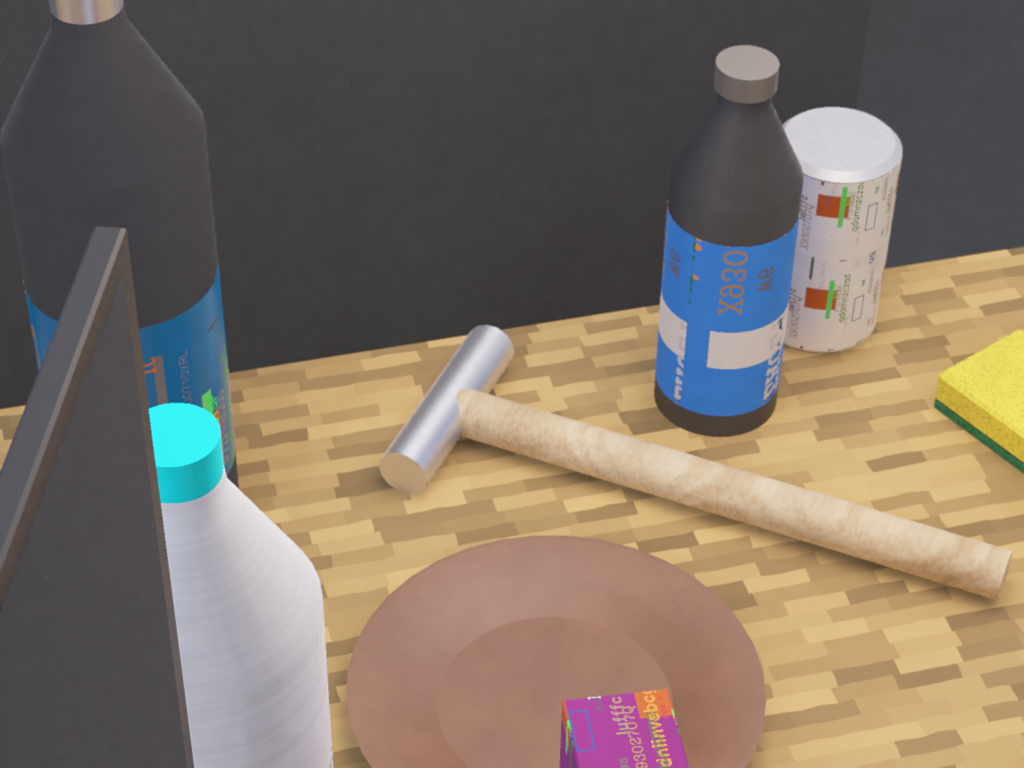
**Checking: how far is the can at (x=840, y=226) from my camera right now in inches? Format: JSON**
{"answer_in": 45.7}

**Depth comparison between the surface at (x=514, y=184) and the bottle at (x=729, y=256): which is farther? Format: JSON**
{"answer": "surface at (x=514, y=184)"}

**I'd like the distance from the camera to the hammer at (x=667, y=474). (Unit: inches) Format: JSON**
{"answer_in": 44.0}

